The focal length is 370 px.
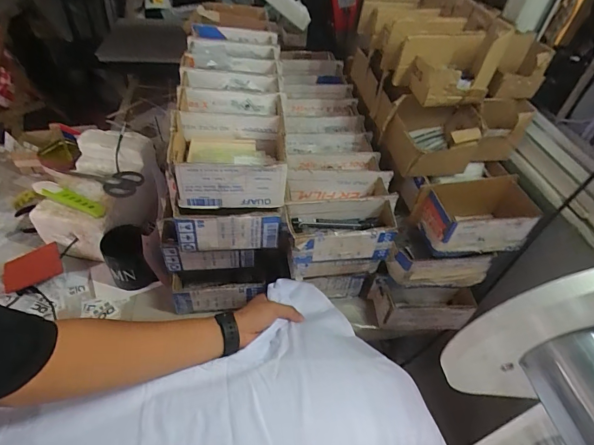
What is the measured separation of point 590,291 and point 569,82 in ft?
2.29

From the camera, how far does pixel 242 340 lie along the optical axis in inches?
19.83

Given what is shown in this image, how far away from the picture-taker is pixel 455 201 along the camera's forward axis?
0.62m

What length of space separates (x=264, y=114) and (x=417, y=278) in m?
0.37

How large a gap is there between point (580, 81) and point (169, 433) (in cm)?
86.4

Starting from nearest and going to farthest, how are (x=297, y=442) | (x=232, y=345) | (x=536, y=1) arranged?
(x=297, y=442) < (x=232, y=345) < (x=536, y=1)

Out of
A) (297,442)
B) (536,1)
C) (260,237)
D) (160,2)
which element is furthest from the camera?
(160,2)

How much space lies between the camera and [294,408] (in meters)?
0.43

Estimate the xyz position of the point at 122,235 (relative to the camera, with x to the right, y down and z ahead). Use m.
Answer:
(-0.314, 0.023, 0.654)

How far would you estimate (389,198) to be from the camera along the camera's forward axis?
1.857 feet

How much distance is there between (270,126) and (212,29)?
350 millimetres

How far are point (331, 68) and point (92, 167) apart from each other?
58.9 centimetres

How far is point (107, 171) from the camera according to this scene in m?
0.78

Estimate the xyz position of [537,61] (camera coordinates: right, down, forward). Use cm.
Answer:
(36.1, -24.3, 55.8)

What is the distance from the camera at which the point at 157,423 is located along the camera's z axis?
0.41m

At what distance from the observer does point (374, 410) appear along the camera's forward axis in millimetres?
447

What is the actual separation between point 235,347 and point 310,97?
0.57 meters

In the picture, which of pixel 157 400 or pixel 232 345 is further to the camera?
pixel 232 345

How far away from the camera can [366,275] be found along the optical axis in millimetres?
667

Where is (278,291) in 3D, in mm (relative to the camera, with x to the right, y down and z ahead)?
(-29, 109, 578)

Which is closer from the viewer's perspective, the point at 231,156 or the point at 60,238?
the point at 231,156

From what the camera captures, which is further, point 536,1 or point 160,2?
point 160,2

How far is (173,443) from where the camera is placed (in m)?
0.40
